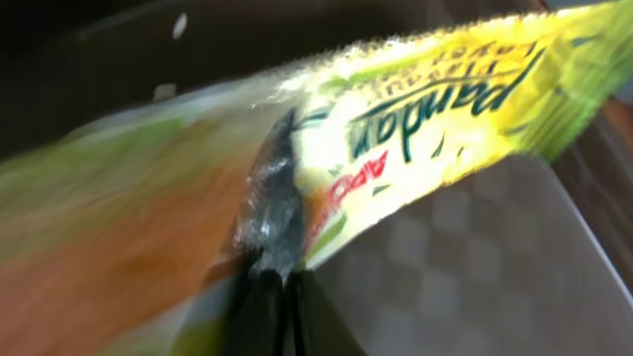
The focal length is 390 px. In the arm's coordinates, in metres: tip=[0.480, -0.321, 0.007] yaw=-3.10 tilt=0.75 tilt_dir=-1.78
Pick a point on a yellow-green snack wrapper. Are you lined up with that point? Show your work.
Yellow-green snack wrapper: pixel (390, 133)
Spot straight below the gripper: (279, 287)
Error right in the image ≈ 0.031 m
Error up in the image ≈ 0.043 m
Image right, in the arm's axes = (cos(yaw), sin(yaw)) = (cos(-3.10), sin(-3.10)) = (-0.999, -0.042)
Image up, in the arm's axes = (-sin(yaw), cos(yaw)) = (0.042, -0.999)
Move = error right × image right + error up × image up = 0.031 × (-0.999, -0.042) + 0.043 × (0.042, -0.999) = (-0.029, -0.044) m
Target = tip + move = (0.480, -0.321) + (-0.029, -0.044) = (0.451, -0.365) m
Length of the move = √((-0.029)² + (-0.044)²) = 0.053 m
Lined up (within 0.02 m)? 0.053 ≥ 0.02, so no
